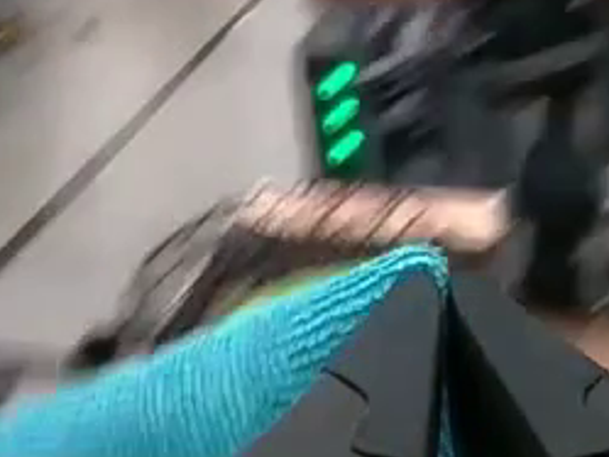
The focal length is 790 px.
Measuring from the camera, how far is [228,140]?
3.139m

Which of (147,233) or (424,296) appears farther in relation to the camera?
(147,233)

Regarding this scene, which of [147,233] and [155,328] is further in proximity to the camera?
[147,233]

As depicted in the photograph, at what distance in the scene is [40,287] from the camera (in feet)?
8.225

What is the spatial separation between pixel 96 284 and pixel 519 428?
2.500 m

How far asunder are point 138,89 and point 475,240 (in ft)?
9.805

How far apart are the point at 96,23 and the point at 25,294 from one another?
2403 millimetres

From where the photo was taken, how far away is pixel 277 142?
3070mm

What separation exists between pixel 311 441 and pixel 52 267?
2645 mm

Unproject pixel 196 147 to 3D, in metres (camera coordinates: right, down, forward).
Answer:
(-0.411, -0.318, 3.115)

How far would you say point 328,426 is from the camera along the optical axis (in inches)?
2.58

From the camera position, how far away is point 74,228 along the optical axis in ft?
9.070

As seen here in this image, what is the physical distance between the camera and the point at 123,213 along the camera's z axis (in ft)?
9.182

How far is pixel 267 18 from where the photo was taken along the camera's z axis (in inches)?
165.66

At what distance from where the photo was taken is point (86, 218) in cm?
280.0

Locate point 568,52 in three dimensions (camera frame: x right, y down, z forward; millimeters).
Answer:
(125, -83, 359)

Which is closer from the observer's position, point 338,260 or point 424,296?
point 424,296

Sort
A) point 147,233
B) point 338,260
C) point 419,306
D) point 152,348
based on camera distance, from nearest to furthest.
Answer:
point 419,306
point 152,348
point 338,260
point 147,233

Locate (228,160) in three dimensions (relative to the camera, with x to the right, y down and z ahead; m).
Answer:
(-0.279, -0.261, 3.009)

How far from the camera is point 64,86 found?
378.0cm

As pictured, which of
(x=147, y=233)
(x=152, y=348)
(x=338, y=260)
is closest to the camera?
(x=152, y=348)

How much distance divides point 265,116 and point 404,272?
3.198m

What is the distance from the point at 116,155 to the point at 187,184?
0.430 m
